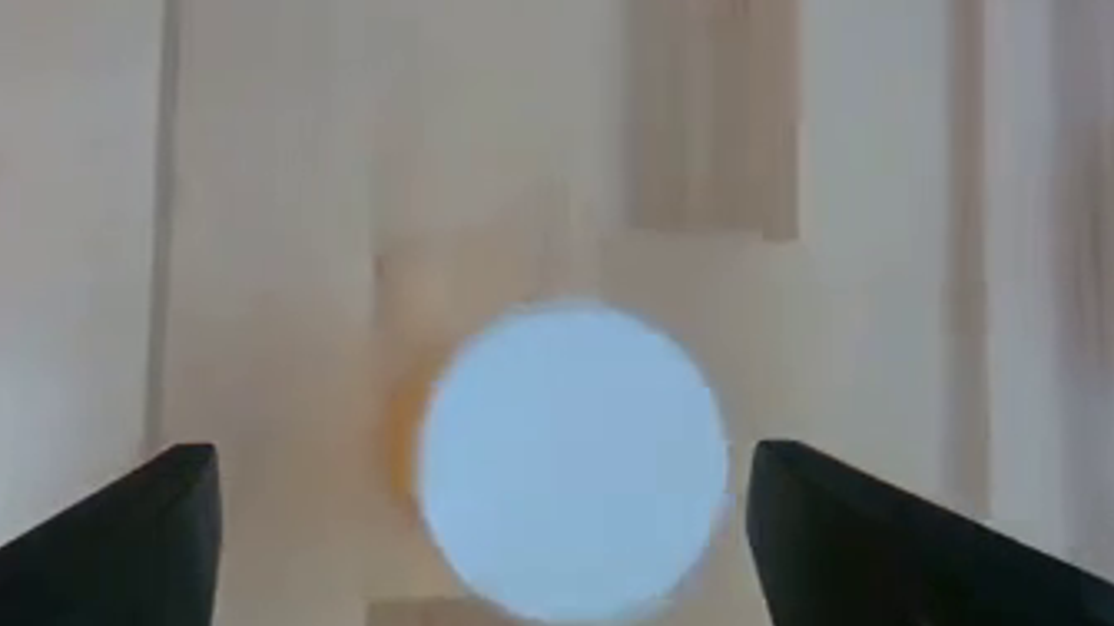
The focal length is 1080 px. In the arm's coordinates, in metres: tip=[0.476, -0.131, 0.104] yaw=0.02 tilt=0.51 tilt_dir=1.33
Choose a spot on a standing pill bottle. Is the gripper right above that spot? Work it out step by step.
Standing pill bottle: at (568, 458)
Going straight down, the gripper lands at: (432, 482)
Error right in the image ≈ 0.019 m
Error up in the image ≈ 0.004 m
Image right, in the arm's axes = (cos(yaw), sin(yaw)) = (cos(0.02), sin(0.02)) = (1.000, 0.020)
Image up, in the arm's axes = (-sin(yaw), cos(yaw)) = (-0.020, 1.000)
Move = error right · image right + error up · image up = 0.019 · (1.000, 0.020) + 0.004 · (-0.020, 1.000) = (0.019, 0.004) m
New position = tip + move = (0.476, -0.131) + (0.019, 0.004) = (0.495, -0.127) m
Length of the move = √(0.019² + 0.004²) = 0.019 m
Lined up (within 0.02 m)? 0.019 < 0.02, so yes
